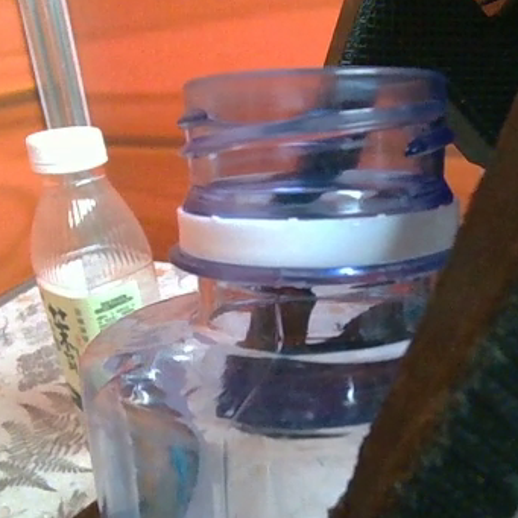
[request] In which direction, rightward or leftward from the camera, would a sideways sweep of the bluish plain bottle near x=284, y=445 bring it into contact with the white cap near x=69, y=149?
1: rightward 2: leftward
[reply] 2
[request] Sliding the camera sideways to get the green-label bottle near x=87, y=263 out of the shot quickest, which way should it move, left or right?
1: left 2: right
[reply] 2
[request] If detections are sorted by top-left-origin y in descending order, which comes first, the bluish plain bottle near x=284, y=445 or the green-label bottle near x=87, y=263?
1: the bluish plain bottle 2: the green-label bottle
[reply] 1
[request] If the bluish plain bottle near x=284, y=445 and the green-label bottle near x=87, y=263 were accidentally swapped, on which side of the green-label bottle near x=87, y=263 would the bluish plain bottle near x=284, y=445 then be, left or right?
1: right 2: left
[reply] 2
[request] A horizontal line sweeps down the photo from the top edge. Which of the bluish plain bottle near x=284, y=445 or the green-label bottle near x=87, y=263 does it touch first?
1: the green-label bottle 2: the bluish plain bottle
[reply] 1
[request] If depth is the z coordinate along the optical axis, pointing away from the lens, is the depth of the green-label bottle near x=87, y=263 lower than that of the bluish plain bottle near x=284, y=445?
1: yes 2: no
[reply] 2
